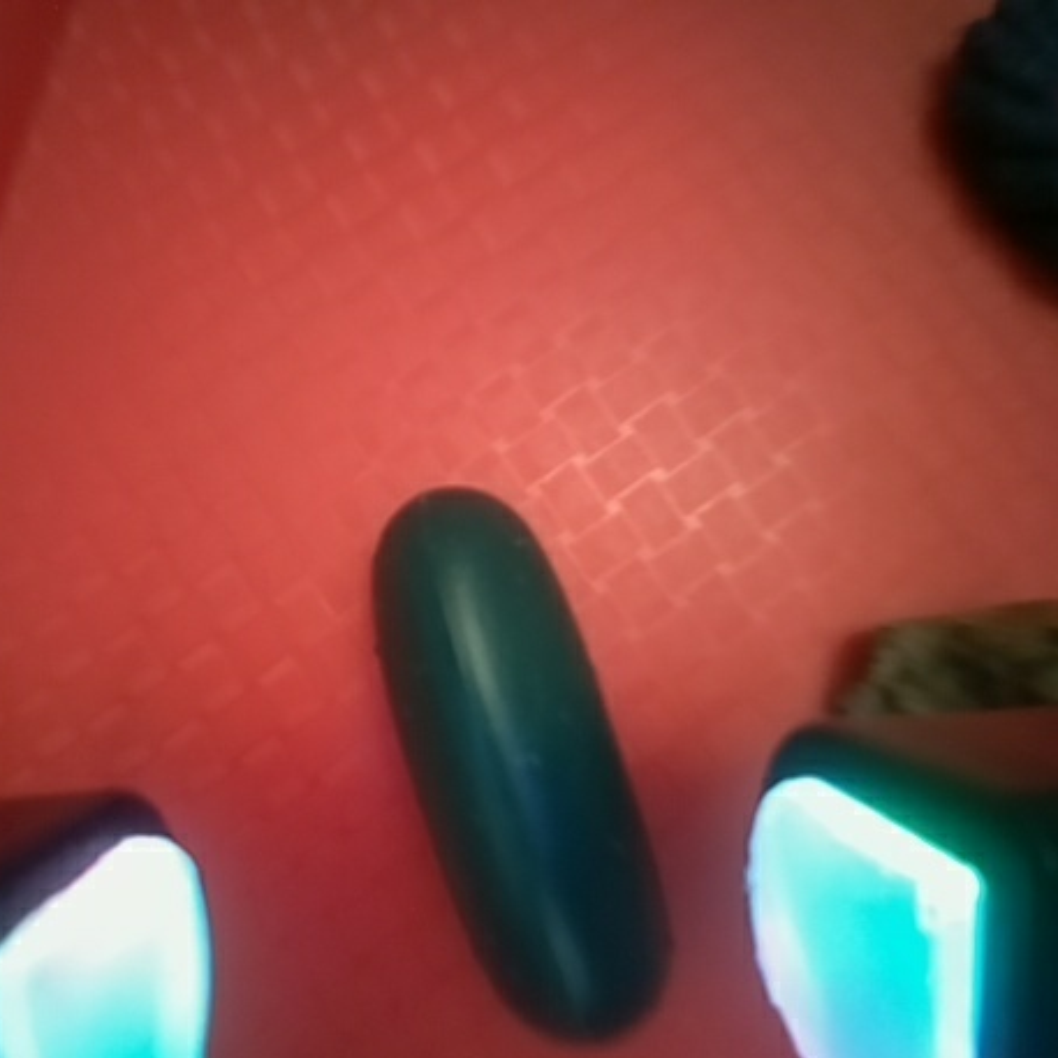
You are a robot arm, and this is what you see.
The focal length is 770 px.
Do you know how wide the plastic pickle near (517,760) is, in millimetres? ~24mm
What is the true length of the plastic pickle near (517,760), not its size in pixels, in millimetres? ~69mm
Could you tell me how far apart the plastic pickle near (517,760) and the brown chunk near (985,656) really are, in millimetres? ~58mm
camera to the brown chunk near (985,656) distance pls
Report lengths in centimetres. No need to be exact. ~9cm
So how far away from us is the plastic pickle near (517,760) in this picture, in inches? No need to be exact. ~3in
